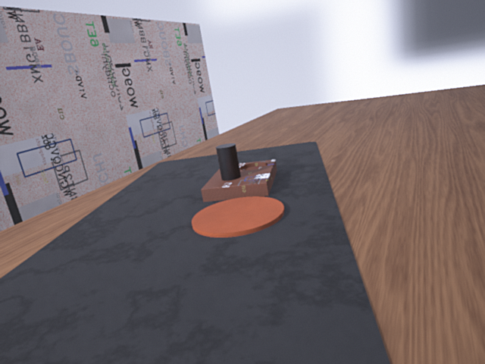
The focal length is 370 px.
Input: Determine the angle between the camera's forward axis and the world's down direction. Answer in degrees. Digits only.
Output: 74
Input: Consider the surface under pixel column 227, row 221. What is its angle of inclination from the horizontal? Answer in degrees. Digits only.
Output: 0
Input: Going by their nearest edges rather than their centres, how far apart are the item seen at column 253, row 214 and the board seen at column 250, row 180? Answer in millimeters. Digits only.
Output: 8
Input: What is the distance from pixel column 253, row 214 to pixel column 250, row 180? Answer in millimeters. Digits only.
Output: 75
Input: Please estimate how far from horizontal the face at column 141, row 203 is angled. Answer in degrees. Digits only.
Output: 0
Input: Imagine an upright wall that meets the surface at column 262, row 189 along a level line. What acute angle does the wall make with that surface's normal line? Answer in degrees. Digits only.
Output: 90
